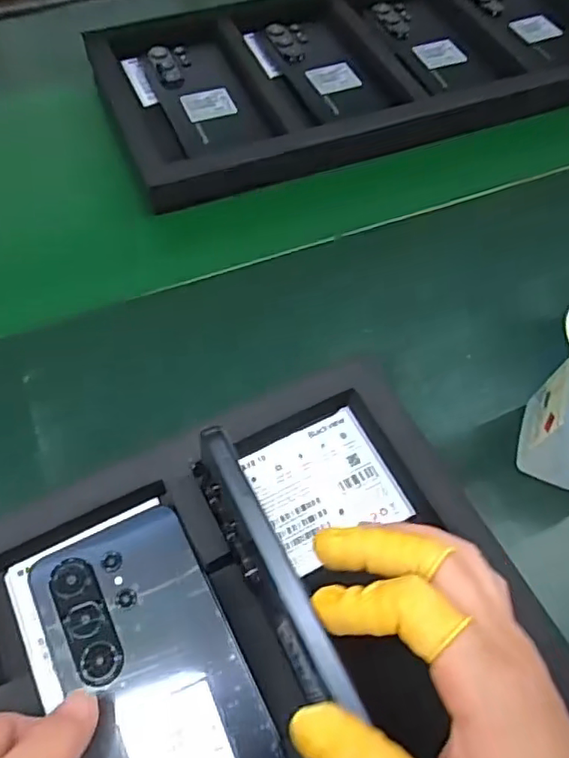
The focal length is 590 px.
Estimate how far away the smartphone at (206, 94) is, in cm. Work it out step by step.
Edges: (159, 47), (214, 153)
Actual size parallel to the image plane ≈ 10.4 cm
Size in pixels = √((214 - 159)² + (153 - 47)²) = 119 px
Distance from the camera = focal length × actual size / size in pixels = 590 × 10.4 / 119 = 51.6 cm
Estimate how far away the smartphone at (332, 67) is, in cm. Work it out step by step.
Edges: (277, 23), (357, 115)
Actual size parallel to the image plane ≈ 11.2 cm
Size in pixels = √((357 - 277)² + (115 - 23)²) = 122 px
Distance from the camera = focal length × actual size / size in pixels = 590 × 11.2 / 122 = 54.2 cm
